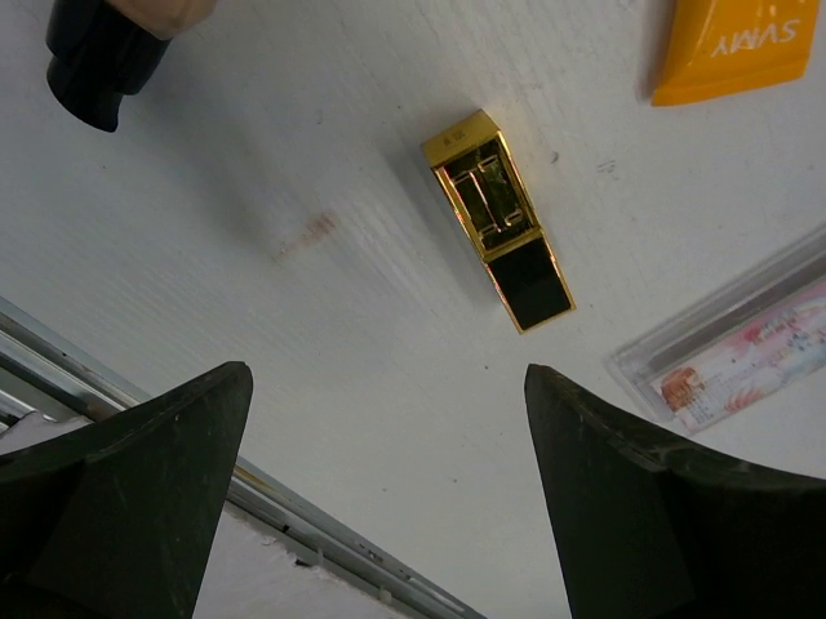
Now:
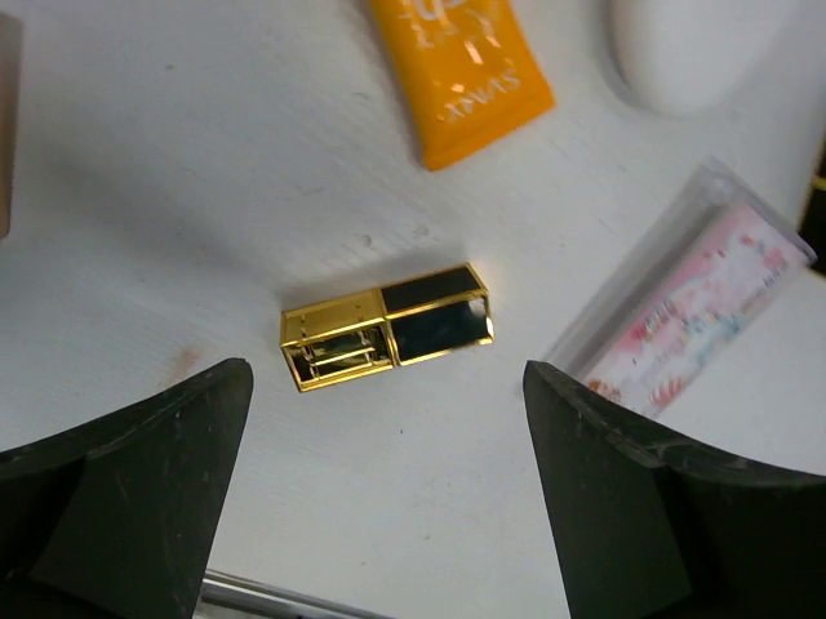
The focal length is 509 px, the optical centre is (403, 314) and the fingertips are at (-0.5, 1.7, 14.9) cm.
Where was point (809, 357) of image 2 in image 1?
out of view
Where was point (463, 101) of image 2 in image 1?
[735, 37]
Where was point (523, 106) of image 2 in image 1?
[777, 65]
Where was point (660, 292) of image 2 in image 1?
[791, 300]
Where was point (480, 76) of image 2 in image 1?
[765, 17]
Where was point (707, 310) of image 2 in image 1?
[819, 331]
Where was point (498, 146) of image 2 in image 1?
[725, 102]
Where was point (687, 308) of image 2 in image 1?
[804, 324]
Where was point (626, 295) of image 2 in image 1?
[756, 294]
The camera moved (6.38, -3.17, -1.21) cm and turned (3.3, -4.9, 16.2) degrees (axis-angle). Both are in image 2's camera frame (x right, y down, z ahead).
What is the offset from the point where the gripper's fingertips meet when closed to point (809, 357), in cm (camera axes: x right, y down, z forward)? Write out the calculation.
Same point in image 1: out of view, so can't triangulate
Depth by eye ≈ 25.5 cm
Right of the camera ≈ 20.7 cm
Down from the camera ≈ 2.2 cm
Offset = (right, down, depth) - fingertips = (20.7, 2.2, 25.5) - (-0.5, 1.7, 14.9) = (21.2, 0.5, 10.6) cm
Between the fingers? no
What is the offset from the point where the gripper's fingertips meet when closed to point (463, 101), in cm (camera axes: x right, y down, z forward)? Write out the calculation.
Same point in image 1: (735, 37)
Lens distortion: small
Without the rotation = (735, 37) rotated by (-3.3, 4.9, -16.2) degrees = (696, -28)
Parallax in x = 696 - 463 = 233 px
Pixels from centre = 696 - 403 = 293 px
Depth = (focal length · move right - pixels from centre · move ahead) / parallax = (509 · 6.38 - 293 · (-1.21)) / 233 = (3247.42 - (-354.53)) / 233 = 3601.95 / 233 = 15.5 cm
Right of the camera = (x - centre x) · depth / focal length = (463 - 403) · 15.5 / 509 = 1.8 cm
Down from the camera = (y - centre y) · depth / focal length = (101 - 314) · 15.5 / 509 = -6.5 cm
Offset = (right, down, depth) - fingertips = (1.8, -6.5, 15.5) - (-0.5, 1.7, 14.9) = (2.3, -8.2, 0.6) cm
Between the fingers? no
